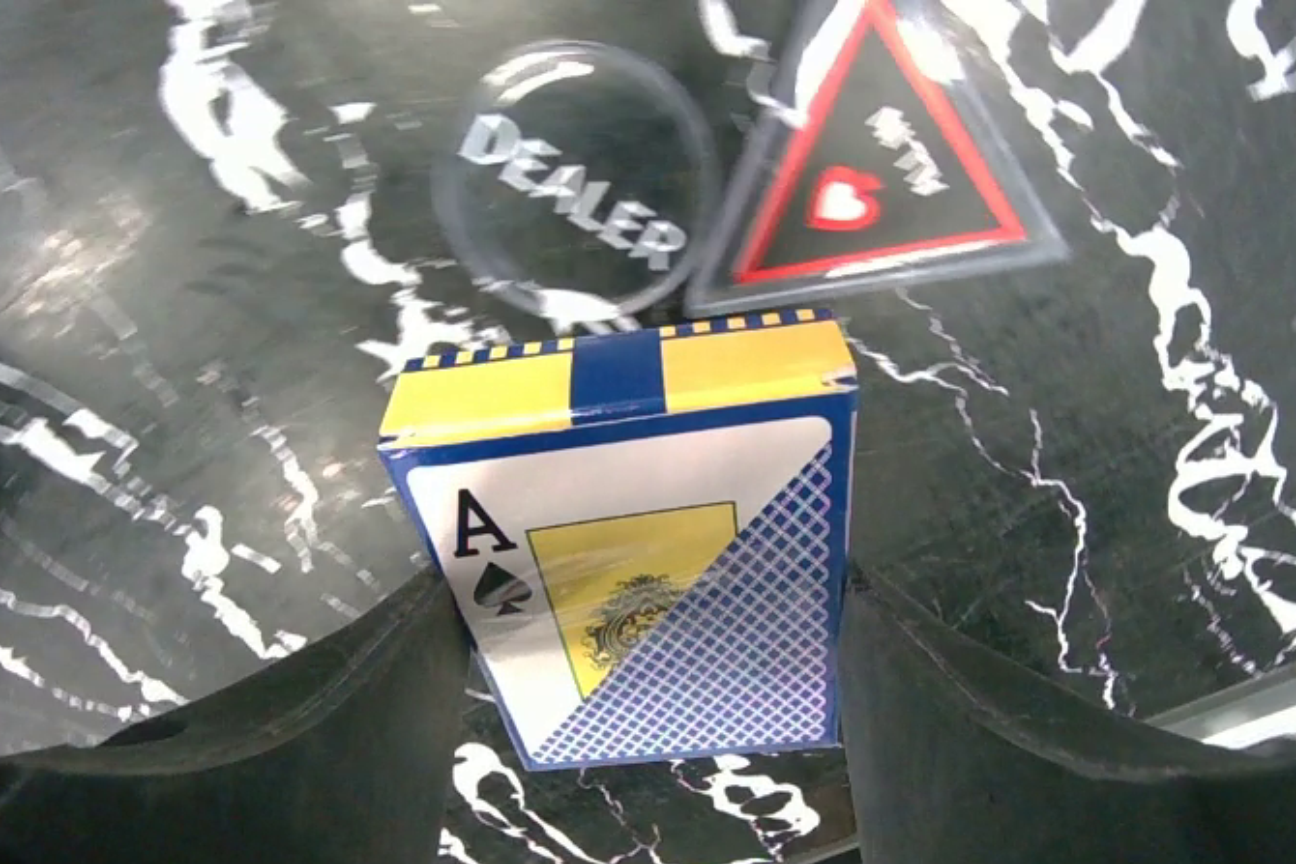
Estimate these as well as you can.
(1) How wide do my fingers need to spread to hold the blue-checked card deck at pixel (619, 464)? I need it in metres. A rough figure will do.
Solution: 0.06 metres
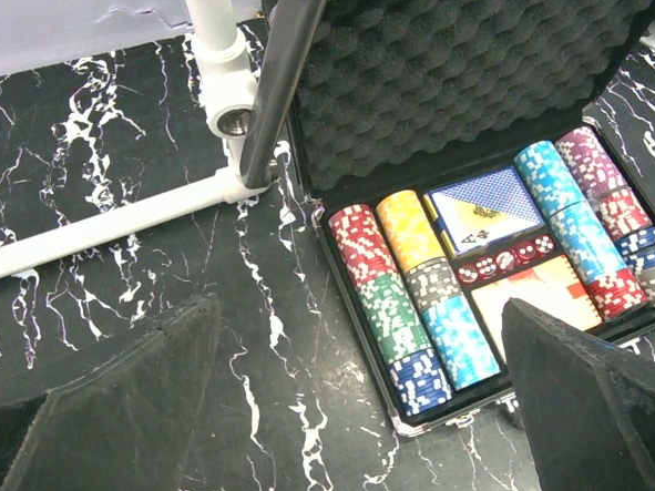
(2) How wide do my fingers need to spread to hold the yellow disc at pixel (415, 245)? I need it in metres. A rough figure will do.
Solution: 0.04 metres
